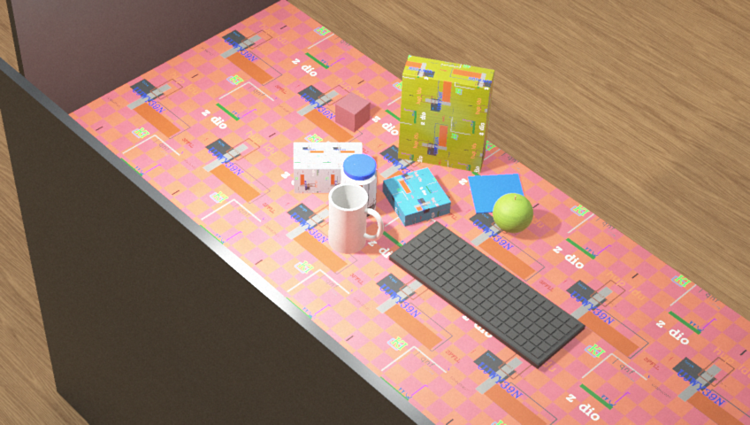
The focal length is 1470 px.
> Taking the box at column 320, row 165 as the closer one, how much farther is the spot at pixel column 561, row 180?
around 4.1 feet
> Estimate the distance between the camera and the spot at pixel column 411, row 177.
around 9.2 feet
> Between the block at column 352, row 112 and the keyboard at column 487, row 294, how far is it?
around 1.7 feet
